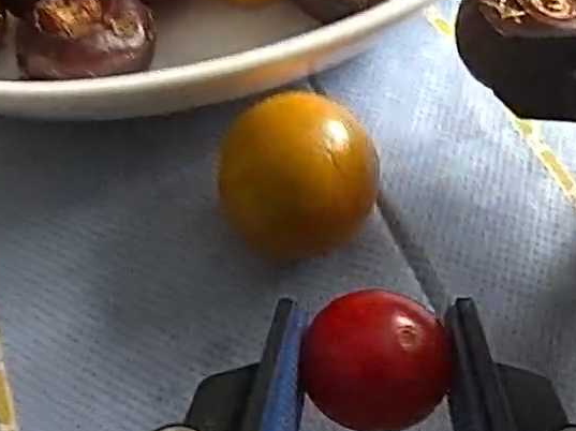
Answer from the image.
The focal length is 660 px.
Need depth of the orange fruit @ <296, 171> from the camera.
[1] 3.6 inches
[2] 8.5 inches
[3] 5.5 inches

[3] 5.5 inches

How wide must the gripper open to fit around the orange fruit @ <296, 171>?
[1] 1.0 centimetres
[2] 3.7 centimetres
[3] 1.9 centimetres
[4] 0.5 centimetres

[2] 3.7 centimetres

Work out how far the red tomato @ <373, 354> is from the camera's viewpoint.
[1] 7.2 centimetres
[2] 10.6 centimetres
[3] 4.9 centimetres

[2] 10.6 centimetres

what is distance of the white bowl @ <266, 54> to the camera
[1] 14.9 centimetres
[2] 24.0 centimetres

[1] 14.9 centimetres

